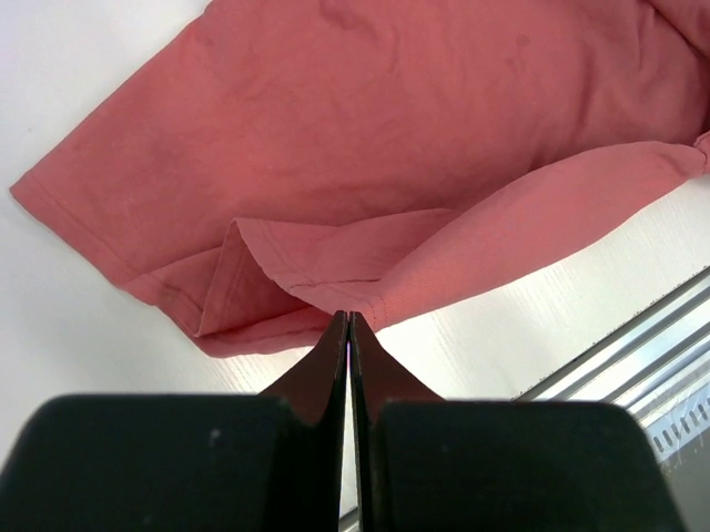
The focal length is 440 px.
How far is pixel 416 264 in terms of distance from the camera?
0.842 feet

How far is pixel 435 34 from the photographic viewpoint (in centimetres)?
35.9

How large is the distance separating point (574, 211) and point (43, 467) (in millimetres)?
339

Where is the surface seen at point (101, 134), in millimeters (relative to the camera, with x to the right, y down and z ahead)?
(-195, -102, 330)

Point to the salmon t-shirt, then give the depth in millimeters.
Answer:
(388, 133), 358 millimeters

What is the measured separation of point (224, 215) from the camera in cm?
34.4

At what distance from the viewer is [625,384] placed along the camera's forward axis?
0.40m

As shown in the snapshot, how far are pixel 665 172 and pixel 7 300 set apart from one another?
0.53 metres

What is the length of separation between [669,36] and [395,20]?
9.77 inches

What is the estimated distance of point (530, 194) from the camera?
0.30m

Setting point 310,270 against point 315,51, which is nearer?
point 310,270

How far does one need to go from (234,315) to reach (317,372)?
24.5 cm

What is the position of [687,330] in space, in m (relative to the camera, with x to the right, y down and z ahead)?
(0.313, 0.059, 0.407)

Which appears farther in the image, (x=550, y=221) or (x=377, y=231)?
(x=377, y=231)

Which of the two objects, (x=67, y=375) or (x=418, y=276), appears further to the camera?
(x=67, y=375)

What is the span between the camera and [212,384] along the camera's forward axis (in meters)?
0.35

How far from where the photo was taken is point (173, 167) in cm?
33.8

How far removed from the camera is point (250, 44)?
340 mm
